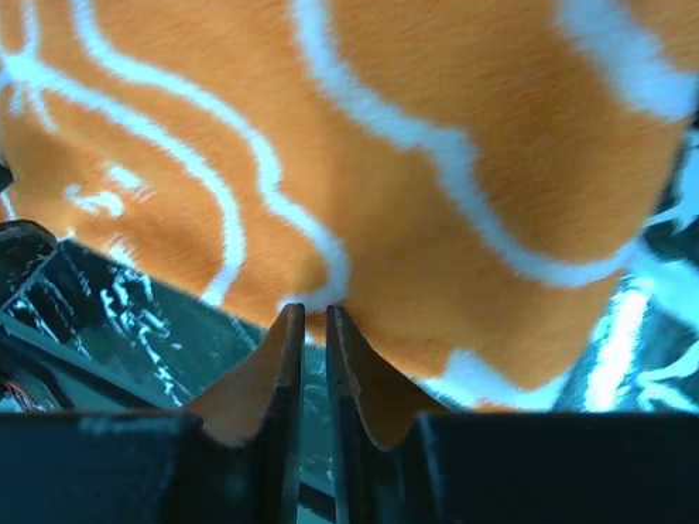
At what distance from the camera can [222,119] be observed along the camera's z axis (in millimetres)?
129

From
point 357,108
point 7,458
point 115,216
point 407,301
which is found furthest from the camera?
point 115,216

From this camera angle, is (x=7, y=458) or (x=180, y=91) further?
(x=180, y=91)

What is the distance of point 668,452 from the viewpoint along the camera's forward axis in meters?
0.034

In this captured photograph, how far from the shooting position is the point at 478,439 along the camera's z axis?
3.5 cm

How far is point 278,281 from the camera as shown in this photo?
0.496 ft

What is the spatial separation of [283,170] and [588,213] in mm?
67

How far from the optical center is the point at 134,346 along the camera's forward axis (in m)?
0.291

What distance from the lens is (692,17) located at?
8.3cm

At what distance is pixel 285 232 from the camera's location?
0.461 ft

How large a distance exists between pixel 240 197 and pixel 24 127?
3.03 inches

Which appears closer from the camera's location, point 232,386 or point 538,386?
point 232,386

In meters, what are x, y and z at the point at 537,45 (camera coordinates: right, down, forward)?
(0.032, -0.037, 0.094)

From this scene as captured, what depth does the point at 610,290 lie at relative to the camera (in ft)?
0.385

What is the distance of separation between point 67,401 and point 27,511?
0.449 metres

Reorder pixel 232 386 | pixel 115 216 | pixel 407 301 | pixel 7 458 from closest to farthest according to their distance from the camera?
1. pixel 7 458
2. pixel 232 386
3. pixel 407 301
4. pixel 115 216

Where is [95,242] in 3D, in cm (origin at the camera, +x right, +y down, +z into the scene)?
(-8.6, -0.7, 18.2)

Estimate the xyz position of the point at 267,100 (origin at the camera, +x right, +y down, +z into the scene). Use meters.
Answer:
(-0.018, -0.036, 0.121)

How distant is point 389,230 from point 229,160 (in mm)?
44

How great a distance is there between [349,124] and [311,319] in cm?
5.9

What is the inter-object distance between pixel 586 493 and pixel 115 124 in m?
0.145

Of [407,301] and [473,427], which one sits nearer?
[473,427]

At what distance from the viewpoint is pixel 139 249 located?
0.172 metres
